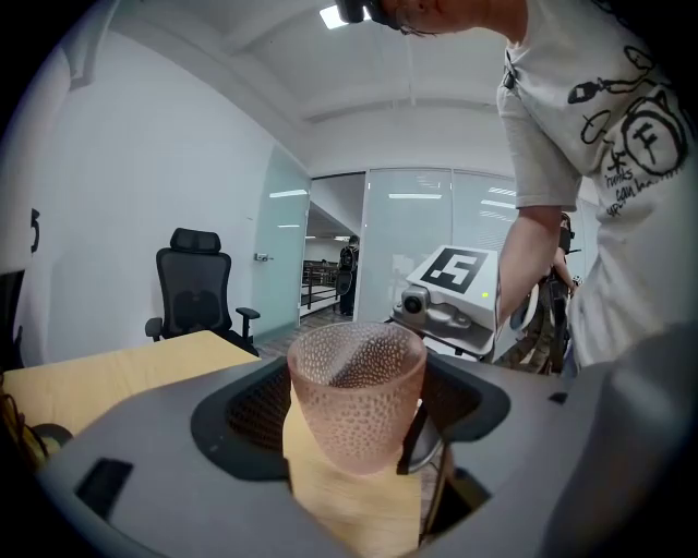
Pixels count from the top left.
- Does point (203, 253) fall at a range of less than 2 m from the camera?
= Yep.
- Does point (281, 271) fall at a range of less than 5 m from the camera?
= Yep.
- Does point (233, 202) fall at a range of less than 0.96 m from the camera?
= Nope.
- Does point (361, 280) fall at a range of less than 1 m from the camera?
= Nope.
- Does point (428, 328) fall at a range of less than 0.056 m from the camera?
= Nope.
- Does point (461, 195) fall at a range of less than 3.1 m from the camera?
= Yep.
